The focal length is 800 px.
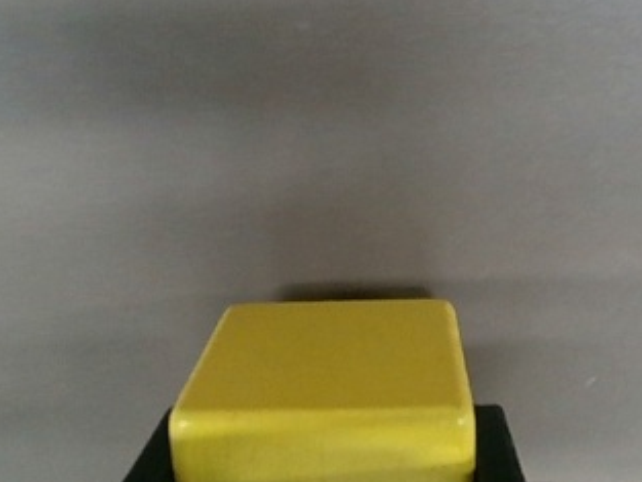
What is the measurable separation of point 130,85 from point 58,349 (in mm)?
67

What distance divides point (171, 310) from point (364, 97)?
0.222 feet

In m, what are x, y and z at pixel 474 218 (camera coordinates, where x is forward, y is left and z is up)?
(0.175, -0.034, 0.005)

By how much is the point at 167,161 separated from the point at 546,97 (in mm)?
84

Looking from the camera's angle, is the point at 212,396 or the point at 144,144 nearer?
the point at 212,396

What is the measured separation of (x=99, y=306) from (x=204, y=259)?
0.028m

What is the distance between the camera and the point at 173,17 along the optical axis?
6.59 inches

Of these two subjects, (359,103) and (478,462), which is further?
(359,103)

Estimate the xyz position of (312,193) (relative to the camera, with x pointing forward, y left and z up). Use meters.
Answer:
(0.178, 0.002, 0.011)

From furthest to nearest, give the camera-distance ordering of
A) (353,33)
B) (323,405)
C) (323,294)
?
1. (323,294)
2. (353,33)
3. (323,405)

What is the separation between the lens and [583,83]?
6.40 inches

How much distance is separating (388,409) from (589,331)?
0.072 metres

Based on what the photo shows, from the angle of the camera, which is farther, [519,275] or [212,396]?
[519,275]

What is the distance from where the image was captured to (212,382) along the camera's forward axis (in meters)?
0.144

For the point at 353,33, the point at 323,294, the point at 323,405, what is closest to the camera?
the point at 323,405

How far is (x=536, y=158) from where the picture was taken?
0.555 feet

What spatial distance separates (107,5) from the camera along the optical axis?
168 millimetres

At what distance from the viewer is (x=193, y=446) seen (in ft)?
0.438

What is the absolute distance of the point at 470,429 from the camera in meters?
0.129

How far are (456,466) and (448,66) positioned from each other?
0.081 meters

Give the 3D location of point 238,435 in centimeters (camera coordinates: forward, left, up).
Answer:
(13.2, 1.3, -3.1)

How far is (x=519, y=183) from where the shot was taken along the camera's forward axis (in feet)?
0.562

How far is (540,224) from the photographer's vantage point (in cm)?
17.4
